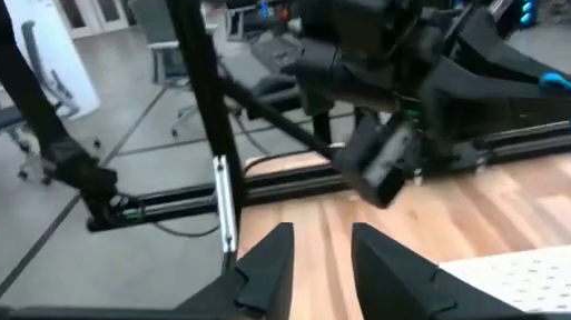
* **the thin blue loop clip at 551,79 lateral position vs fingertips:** Right by 12.1 cm.
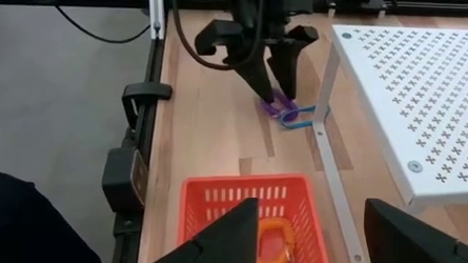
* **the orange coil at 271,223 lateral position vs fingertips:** Left by 1.8 cm.
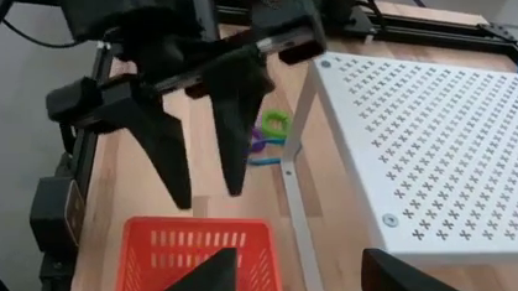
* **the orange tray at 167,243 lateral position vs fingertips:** Left by 8.6 cm.
